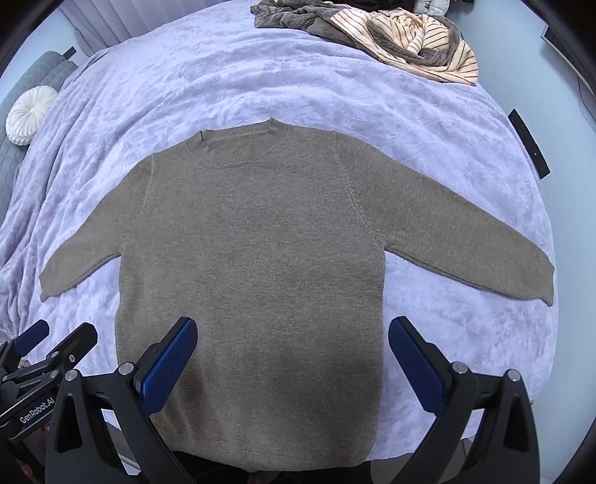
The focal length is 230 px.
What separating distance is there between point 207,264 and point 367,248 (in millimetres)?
213

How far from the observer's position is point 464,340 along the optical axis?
23.2 cm

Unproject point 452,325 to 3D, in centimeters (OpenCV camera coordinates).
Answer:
(21.7, 9.8, 24.0)

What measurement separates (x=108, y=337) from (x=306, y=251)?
0.38 m

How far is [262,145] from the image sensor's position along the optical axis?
1.098 feet

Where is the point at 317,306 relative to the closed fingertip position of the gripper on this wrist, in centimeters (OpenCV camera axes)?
(3.0, 2.8, 13.9)

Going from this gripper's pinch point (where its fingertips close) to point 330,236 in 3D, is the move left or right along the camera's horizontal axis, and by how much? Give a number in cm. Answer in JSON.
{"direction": "right", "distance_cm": 4.9}

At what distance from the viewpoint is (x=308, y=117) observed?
13.13 inches

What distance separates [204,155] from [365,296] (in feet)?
1.10

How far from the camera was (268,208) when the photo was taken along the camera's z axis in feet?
1.02

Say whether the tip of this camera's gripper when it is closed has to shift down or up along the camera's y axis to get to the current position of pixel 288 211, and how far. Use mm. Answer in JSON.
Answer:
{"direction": "up", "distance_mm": 93}

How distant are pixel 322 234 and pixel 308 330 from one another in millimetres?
122

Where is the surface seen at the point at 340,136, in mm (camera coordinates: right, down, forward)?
(78, -185, 321)

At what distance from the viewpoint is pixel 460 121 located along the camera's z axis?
0.930ft

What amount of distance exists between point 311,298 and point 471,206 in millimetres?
285

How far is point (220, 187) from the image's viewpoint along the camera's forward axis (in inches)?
12.93

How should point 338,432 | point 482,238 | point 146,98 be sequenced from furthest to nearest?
point 146,98
point 482,238
point 338,432

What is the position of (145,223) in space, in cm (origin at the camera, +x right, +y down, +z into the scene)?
(-24.8, -5.1, 32.9)

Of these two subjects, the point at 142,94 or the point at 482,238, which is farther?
the point at 142,94

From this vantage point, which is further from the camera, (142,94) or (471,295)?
(142,94)

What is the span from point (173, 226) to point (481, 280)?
0.47m

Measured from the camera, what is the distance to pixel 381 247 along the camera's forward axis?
0.28 m

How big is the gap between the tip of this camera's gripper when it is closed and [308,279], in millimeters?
149

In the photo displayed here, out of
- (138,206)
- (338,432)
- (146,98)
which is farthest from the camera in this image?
(146,98)

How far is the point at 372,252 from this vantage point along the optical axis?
0.915 ft

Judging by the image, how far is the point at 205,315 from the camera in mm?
275
